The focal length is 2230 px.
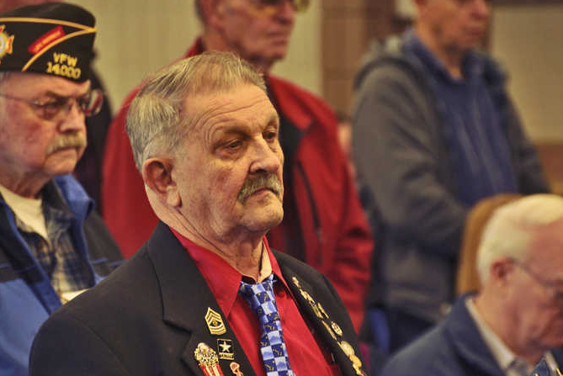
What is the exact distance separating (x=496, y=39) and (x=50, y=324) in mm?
11592

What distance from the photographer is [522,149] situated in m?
8.69

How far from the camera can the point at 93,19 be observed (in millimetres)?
5581

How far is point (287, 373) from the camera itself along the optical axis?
3.87m

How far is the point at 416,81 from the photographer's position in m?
8.15

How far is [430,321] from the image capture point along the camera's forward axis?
309 inches

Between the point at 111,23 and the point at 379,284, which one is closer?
the point at 379,284

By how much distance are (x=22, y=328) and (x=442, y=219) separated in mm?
3089

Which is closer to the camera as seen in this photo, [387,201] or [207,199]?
[207,199]

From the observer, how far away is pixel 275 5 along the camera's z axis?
6670 mm

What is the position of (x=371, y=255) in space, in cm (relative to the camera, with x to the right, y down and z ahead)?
(31, 23, 765)

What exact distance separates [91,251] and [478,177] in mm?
2981

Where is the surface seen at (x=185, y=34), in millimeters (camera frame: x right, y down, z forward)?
(-528, -843, 12246)

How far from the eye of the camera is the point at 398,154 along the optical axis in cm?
784

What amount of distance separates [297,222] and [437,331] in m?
0.64

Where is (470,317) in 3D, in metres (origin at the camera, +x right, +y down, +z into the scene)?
(0.51, 0.35, 6.06)

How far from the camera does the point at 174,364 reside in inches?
145

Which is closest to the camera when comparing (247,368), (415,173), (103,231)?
(247,368)

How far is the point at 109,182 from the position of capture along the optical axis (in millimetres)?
6370

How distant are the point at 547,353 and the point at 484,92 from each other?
2.42 m

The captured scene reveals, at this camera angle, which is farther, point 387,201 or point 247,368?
point 387,201

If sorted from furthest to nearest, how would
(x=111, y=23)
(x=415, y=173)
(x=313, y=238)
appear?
(x=111, y=23)
(x=415, y=173)
(x=313, y=238)

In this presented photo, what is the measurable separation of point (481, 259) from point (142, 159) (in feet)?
8.29
